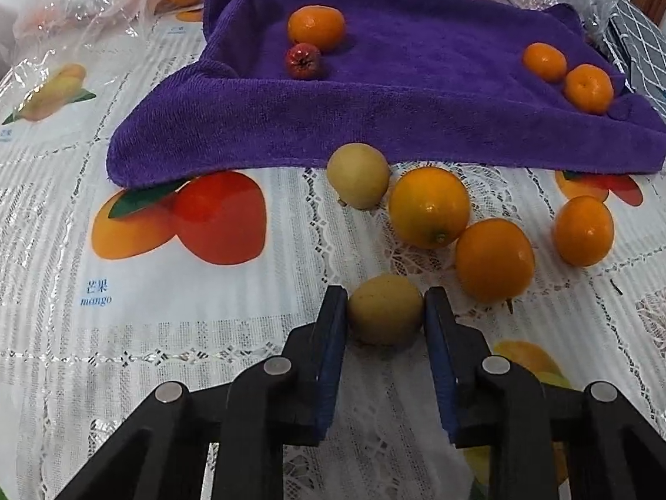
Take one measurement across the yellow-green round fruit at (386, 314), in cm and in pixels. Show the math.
Physical size ≈ 2.5 cm
Edges: (386, 273), (386, 347)
Apparent size = 347 - 273 = 74 px
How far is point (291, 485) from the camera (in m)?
0.08
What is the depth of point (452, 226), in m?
0.14
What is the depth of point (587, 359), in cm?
12.8
